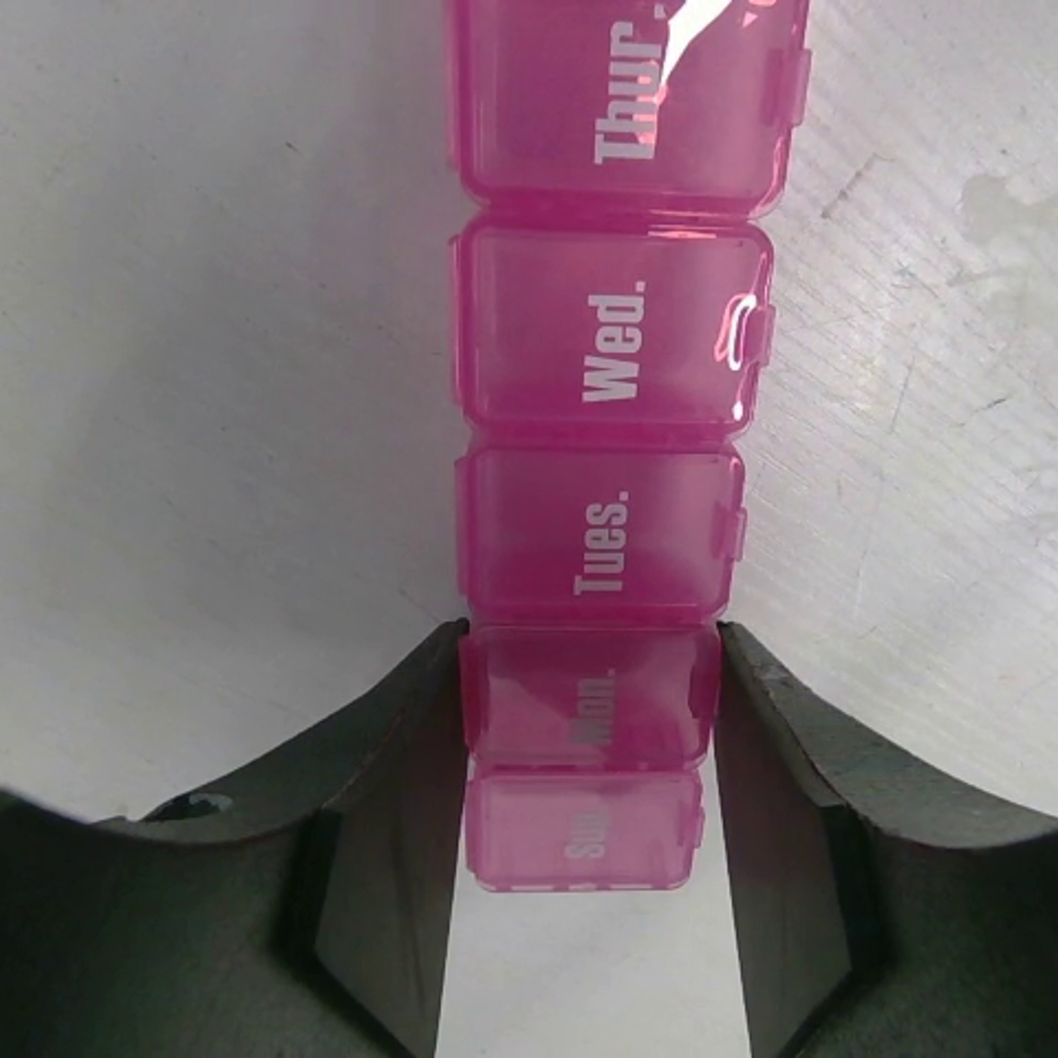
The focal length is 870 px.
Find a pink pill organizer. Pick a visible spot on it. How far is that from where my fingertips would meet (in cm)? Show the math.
Where the fingertips would meet: at (595, 642), depth ≈ 14.9 cm
Pink pill organizer: at (591, 104), depth ≈ 9.6 cm
Forward = object depth − fingertip depth = 9.6 − 14.9 = -5.3 cm
Right of the fingertips ≈ 0.0 cm
Down from the fingertips ≈ -6.6 cm
Straight-line distance = √(forward² + right² + down²) = √((-5.3)² + 0.0² + (-6.6)²) = 8.5 cm
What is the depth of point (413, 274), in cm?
12.4
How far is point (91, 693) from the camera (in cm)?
15.4
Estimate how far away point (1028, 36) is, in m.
0.114
